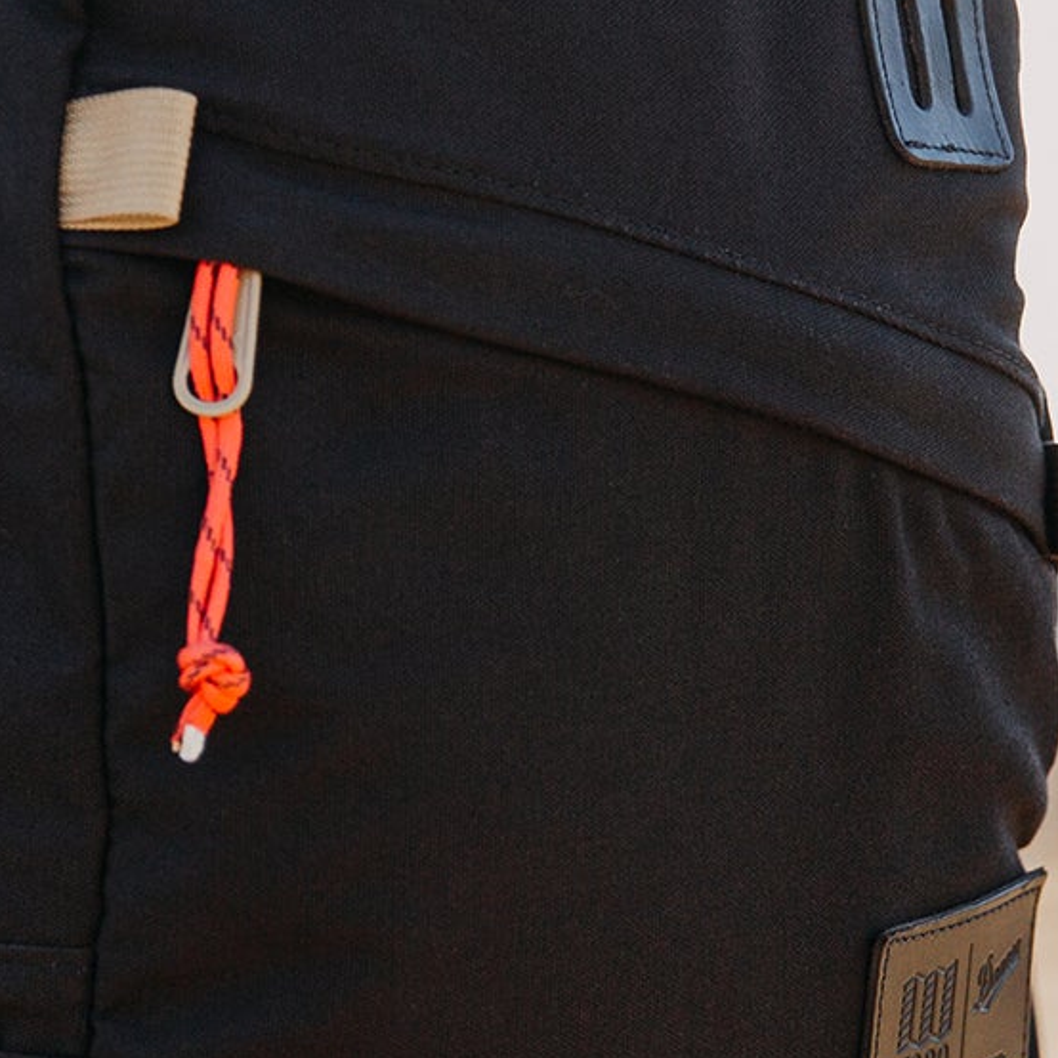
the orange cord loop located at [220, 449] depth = 82.9 cm
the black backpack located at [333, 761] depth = 84.0 cm
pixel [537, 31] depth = 85.3 cm
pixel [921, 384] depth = 90.5 cm
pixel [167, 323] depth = 83.7 cm
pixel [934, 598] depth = 91.4 cm
